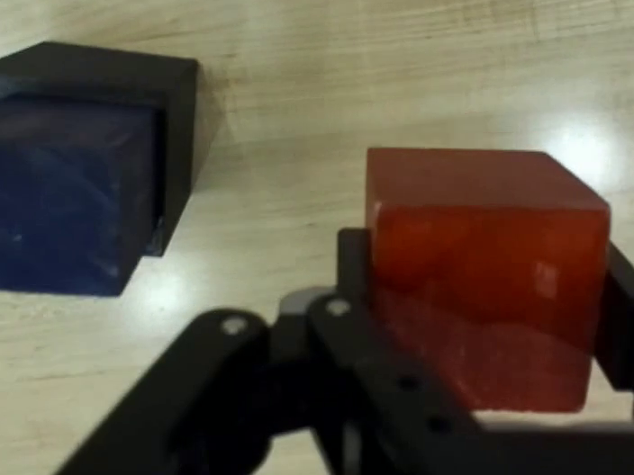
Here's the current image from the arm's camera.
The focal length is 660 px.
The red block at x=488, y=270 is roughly 0.049 m across.
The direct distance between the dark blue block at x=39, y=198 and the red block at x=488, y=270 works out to 0.129 m.
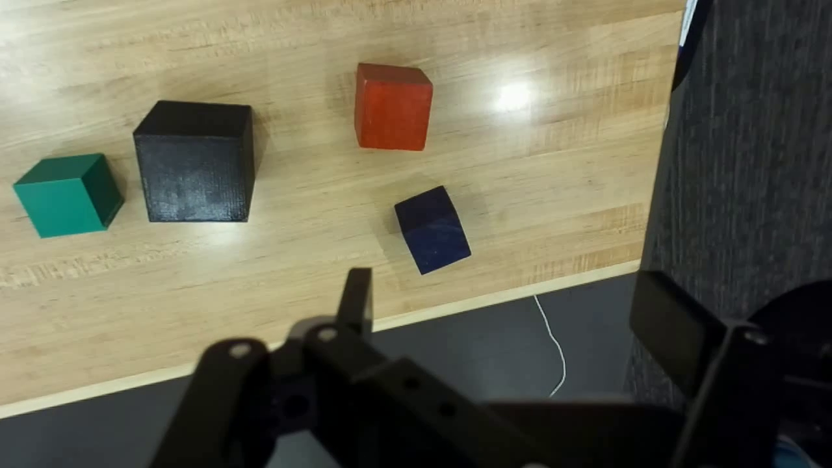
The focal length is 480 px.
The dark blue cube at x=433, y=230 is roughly 0.050 m across.
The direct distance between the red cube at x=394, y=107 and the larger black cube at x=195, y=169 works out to 0.141 m.
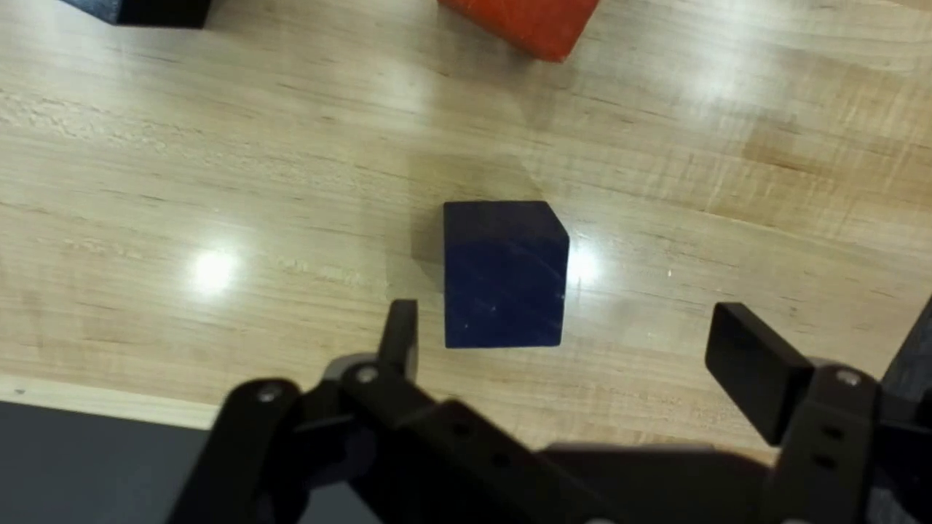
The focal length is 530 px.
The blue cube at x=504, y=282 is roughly 0.050 m across.
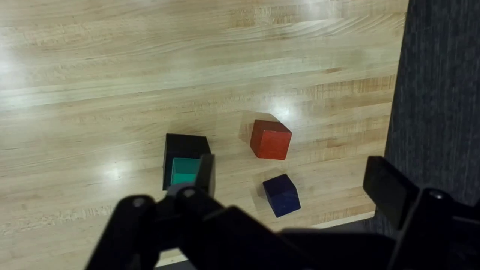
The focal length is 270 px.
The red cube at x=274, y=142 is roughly 0.070 m across.
